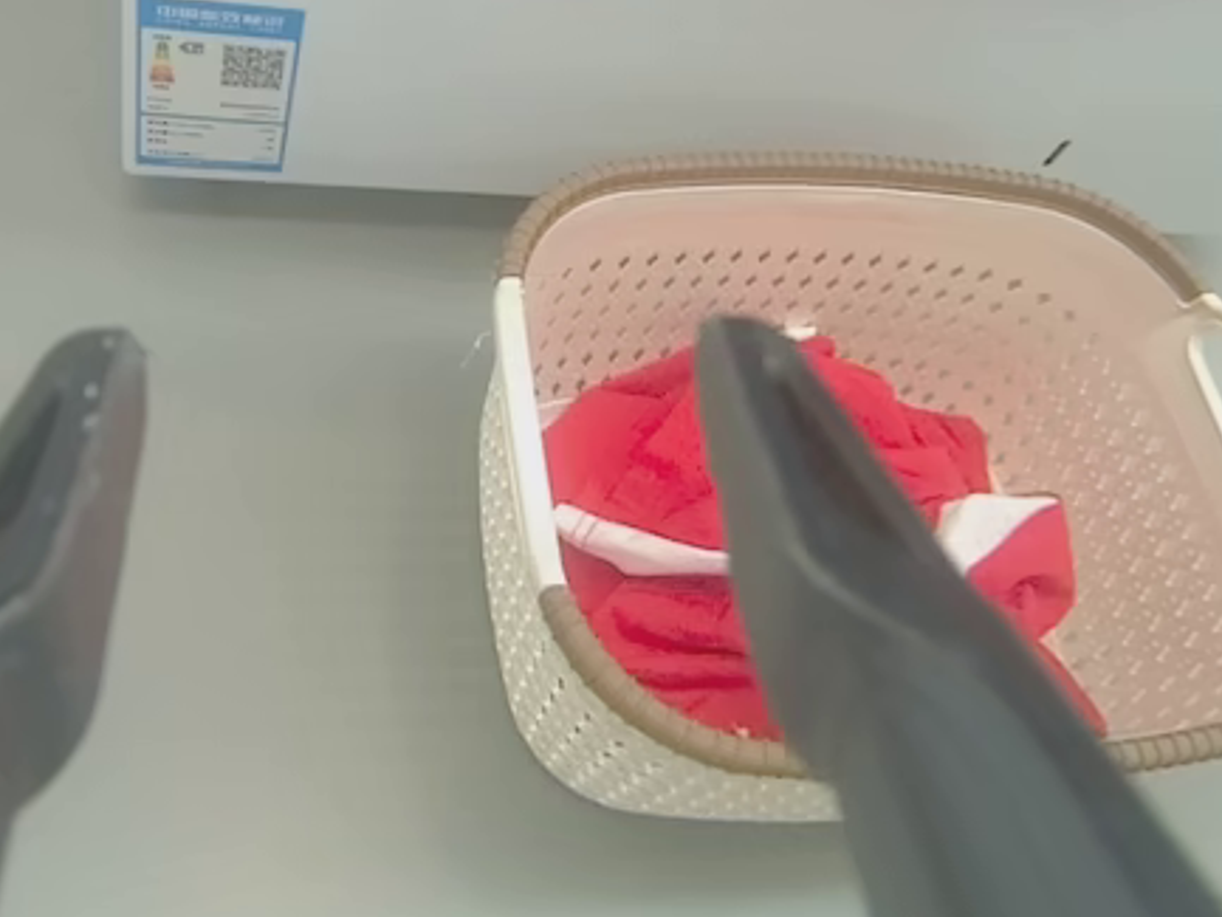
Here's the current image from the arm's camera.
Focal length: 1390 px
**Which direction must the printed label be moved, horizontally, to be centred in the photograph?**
right

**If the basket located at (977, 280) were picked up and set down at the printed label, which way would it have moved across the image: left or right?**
left

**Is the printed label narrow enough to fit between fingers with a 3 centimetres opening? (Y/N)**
N

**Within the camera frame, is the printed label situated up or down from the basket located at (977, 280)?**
up

